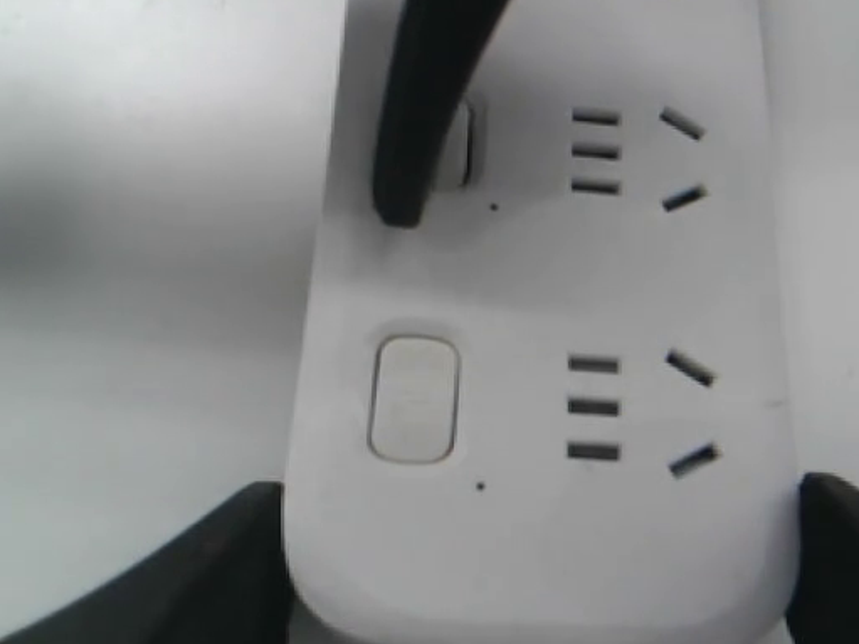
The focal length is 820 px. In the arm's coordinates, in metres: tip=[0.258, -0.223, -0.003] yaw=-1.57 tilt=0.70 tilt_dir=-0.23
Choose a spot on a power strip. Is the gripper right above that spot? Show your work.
Power strip: pixel (542, 451)
Going straight down, the gripper lands at: (545, 571)
Offset right in the picture: about -0.003 m
Offset up in the picture: about 0.015 m
Picture right, in the arm's axes = (cos(yaw), sin(yaw)) = (cos(-1.57), sin(-1.57)) = (0.001, -1.000)
Picture up, in the arm's axes = (-sin(yaw), cos(yaw)) = (1.000, 0.001)
Move = offset right * picture right + offset up * picture up = -0.003 * (0.001, -1.000) + 0.015 * (1.000, 0.001) = (0.015, 0.003) m
Target = tip + move = (0.258, -0.223) + (0.015, 0.003) = (0.273, -0.220) m
Distance to move = sqrt(0.015^2 + 0.003^2) = 0.015 m
Lined up (within 0.02 m)? 0.015 < 0.02, so yes
